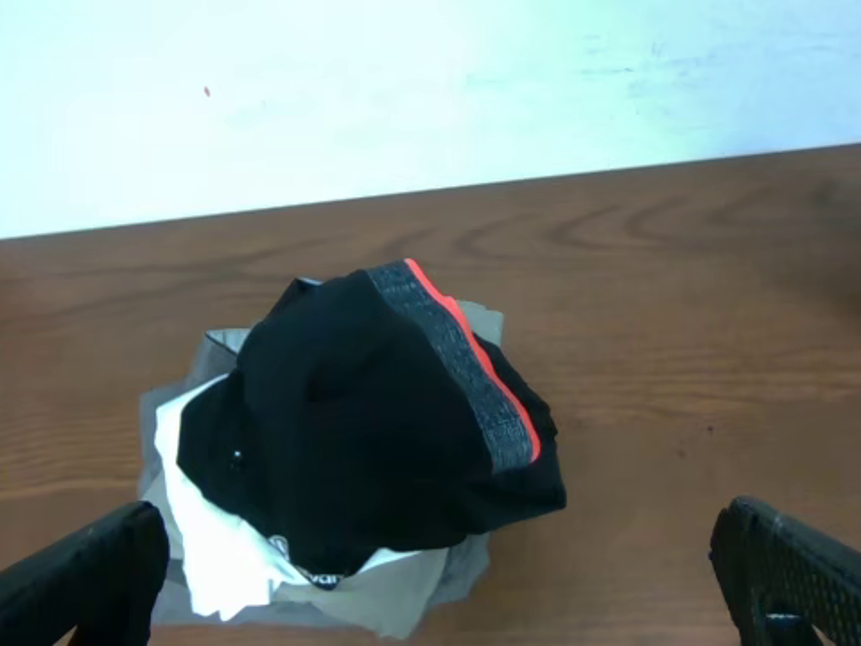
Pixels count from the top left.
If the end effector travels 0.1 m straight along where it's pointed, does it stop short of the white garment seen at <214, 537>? yes
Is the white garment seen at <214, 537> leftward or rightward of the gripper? left
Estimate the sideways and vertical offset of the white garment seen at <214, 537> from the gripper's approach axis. left: 0.157 m, down: 0.238 m
